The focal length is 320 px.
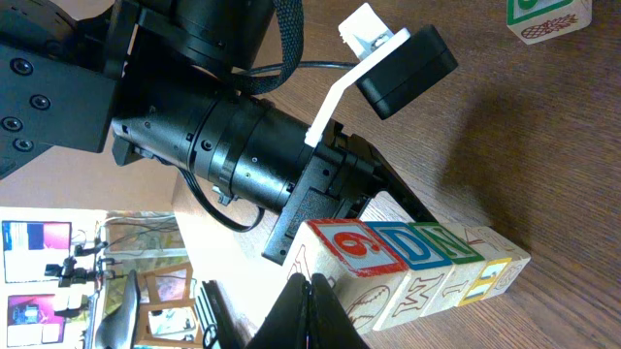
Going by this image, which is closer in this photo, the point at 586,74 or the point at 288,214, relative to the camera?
the point at 288,214

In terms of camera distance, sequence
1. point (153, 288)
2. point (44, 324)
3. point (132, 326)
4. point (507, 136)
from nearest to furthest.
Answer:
1. point (507, 136)
2. point (132, 326)
3. point (153, 288)
4. point (44, 324)

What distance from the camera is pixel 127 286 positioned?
66.11 inches

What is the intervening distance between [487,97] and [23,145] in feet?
0.827

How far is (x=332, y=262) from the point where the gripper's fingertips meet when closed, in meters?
0.011

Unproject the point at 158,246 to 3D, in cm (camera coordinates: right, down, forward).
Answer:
(-96.4, 47.4, 202.7)

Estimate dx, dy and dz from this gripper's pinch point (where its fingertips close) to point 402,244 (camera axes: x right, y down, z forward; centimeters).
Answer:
(3.7, -0.7, 2.7)

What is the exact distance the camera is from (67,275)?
5.284 feet

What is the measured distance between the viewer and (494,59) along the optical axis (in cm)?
20.4

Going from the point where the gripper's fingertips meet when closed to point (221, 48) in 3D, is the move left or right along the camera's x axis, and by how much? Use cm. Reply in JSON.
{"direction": "left", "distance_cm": 4.2}

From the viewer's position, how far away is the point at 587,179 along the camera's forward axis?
16.2 centimetres

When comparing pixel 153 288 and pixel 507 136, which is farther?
pixel 153 288

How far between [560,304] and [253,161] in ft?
0.588

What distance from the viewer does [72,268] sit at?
163.8 centimetres

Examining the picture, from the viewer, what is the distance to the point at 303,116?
37.0cm

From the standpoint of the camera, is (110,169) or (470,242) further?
(110,169)

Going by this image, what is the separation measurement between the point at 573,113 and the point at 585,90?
0.013m

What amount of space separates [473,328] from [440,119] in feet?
0.468

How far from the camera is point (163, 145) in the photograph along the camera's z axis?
16.2 centimetres

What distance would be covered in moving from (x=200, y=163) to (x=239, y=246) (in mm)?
332

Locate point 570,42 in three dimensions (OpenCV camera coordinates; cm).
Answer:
(14.5, -7.3, 17.3)

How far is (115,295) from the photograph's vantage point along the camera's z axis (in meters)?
1.779

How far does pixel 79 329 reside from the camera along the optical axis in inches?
85.32

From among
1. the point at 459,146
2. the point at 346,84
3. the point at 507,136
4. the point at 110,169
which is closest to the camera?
the point at 346,84

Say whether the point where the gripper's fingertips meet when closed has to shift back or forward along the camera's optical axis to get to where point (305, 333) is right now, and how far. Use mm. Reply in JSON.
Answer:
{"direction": "back", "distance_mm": 25}

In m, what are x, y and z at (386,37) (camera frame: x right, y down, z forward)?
(0.036, -0.063, 0.145)

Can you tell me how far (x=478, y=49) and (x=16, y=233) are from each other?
7.953 ft
